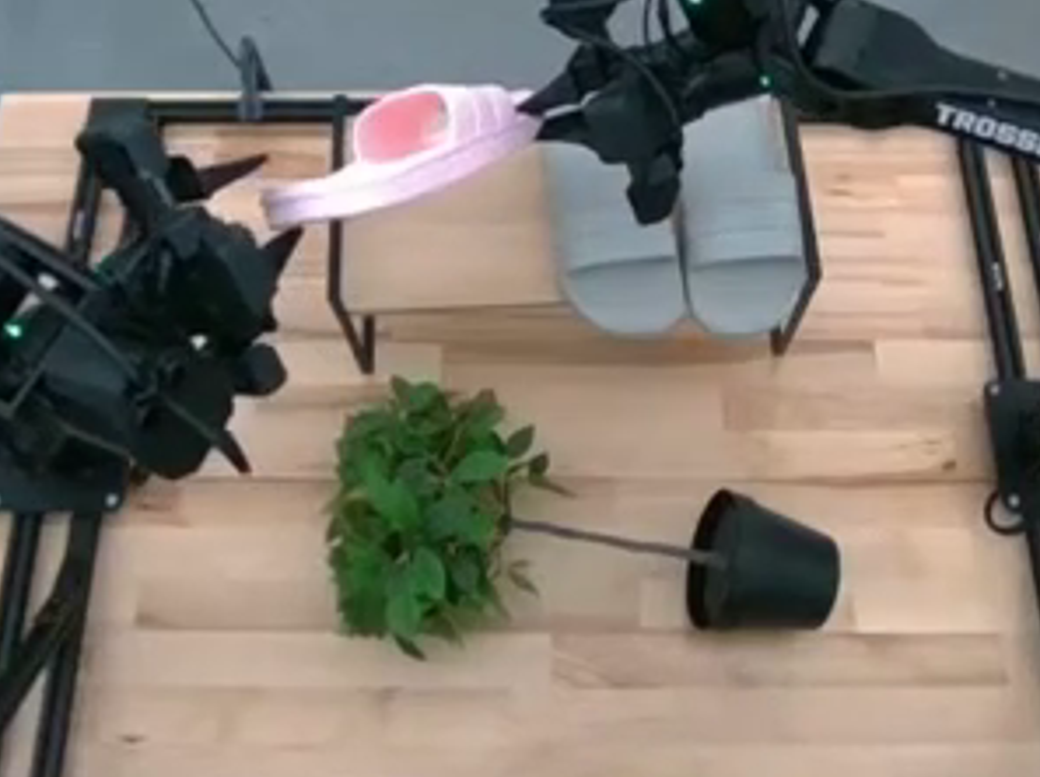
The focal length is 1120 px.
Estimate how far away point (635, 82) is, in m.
0.734
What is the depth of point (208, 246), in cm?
57.3
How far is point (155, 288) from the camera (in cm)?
59.5
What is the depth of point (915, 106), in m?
0.701
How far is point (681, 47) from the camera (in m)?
0.761
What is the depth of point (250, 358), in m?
0.654
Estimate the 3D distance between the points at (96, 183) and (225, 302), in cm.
11.1
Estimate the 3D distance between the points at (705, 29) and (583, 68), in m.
0.098
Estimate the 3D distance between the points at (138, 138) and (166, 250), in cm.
6.7
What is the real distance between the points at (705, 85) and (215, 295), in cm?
35.6
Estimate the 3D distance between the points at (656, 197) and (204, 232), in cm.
34.6
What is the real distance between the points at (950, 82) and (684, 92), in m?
0.172
